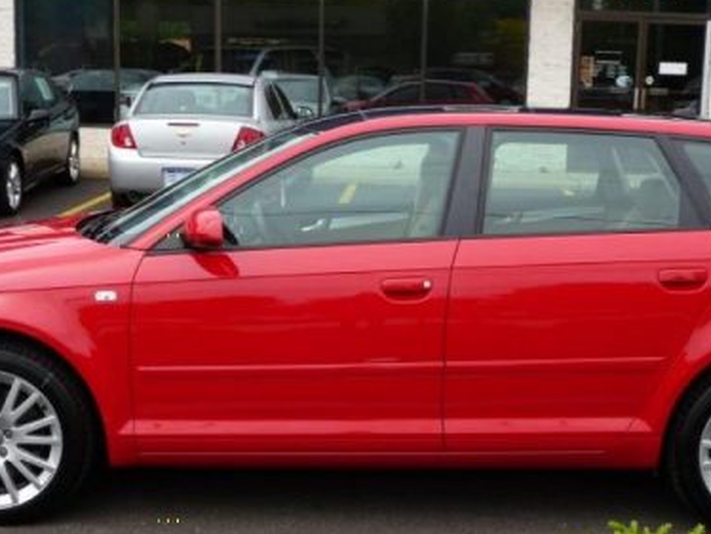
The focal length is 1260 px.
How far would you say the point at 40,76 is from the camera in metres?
15.4

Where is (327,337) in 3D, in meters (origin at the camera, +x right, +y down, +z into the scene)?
(-0.10, 0.26, 4.68)

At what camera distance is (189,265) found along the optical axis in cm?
473

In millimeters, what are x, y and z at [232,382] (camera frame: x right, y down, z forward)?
(-458, 434, 4727)

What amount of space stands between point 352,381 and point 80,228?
4.69 ft

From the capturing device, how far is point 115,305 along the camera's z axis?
4700 mm

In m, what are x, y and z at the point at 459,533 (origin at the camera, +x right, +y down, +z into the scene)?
(0.40, 1.03, 4.85)

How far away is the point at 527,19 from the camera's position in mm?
17887

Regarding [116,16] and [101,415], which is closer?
[101,415]

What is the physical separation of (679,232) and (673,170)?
0.27m

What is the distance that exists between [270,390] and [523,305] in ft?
3.27

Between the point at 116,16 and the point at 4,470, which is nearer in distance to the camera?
the point at 4,470

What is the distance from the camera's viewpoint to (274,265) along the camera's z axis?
471cm

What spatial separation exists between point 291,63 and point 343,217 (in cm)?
1381

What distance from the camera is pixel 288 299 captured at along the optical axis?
467 cm

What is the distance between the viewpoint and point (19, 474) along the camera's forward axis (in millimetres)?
4852

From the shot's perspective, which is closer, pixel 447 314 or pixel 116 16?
pixel 447 314

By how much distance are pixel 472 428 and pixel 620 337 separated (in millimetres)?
652

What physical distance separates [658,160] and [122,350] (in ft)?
7.16

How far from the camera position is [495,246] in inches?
187

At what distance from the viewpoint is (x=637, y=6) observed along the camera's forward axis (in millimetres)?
17888
